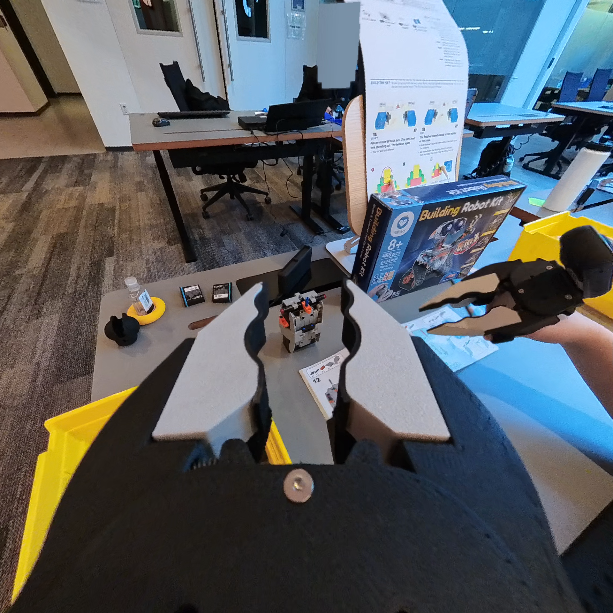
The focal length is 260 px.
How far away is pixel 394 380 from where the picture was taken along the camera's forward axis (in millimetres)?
76

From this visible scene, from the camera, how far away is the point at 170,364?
83mm

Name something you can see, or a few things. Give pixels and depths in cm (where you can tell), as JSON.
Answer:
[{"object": "black knob", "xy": [121, 330], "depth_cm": 44.1}, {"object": "blue kit box", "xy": [431, 235], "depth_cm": 47.6}, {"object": "large printed sheet", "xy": [414, 99], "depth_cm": 47.3}, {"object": "yellow ring", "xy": [151, 317]}, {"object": "grey table", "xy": [159, 345], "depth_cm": 46.4}]

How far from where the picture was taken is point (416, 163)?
529 millimetres

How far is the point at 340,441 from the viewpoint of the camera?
1.168ft

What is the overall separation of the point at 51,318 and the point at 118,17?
3.521 meters

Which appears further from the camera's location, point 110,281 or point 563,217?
point 110,281

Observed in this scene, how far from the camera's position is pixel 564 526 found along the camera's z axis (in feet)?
1.006

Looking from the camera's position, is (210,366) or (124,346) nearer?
(210,366)

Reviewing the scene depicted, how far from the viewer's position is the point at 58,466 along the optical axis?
256mm

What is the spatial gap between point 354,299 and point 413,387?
0.049 meters

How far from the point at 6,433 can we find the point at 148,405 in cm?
152.2

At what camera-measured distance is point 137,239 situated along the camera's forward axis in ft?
6.502

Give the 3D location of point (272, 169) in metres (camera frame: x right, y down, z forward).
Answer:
(-0.429, -1.727, 3.246)

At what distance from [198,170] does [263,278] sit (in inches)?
77.43

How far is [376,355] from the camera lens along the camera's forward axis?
0.085 m

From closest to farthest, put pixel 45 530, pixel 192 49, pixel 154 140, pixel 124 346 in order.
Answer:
pixel 45 530 < pixel 124 346 < pixel 154 140 < pixel 192 49

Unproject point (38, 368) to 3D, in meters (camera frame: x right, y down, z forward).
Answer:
(-1.241, 0.286, 1.191)
